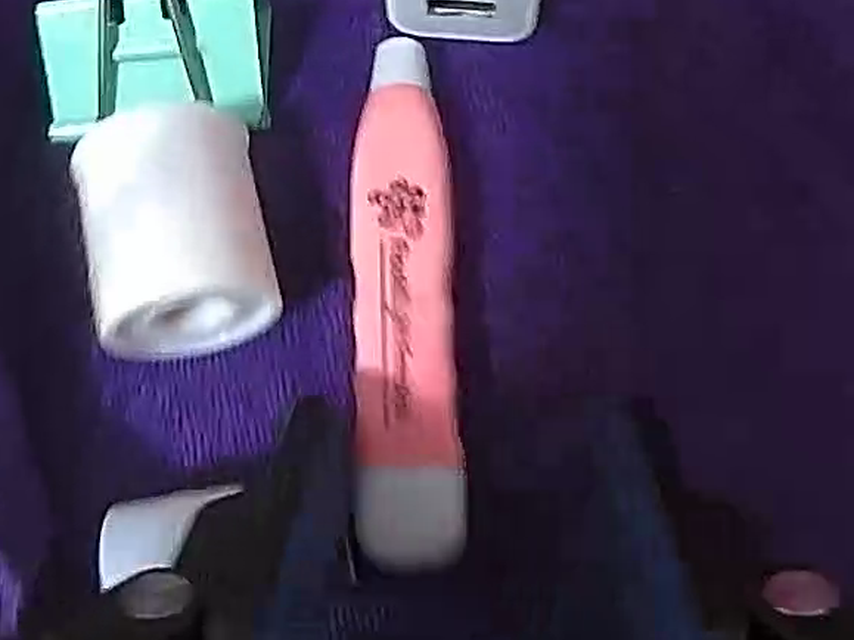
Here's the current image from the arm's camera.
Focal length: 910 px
Pick the mint binder clip at column 154, row 61 as your reference: is the pink pen-shaped plastic tube at column 406, row 288 to the left or to the right in the frame?
right

In the photo, compared with the mint binder clip at column 154, row 61, is the purple terry towel at column 785, row 201 down or up?
down

Against the purple terry towel at column 785, row 201, is the mint binder clip at column 154, row 61 positioned right or left in this shot?
left

On the screen, to get to the pink pen-shaped plastic tube at column 406, row 288, which vertical direction does the mint binder clip at column 154, row 61 need to take?
down

Does the pink pen-shaped plastic tube at column 406, row 288 have a width above 2.7cm? Write 1 for yes and 0 for no.
0

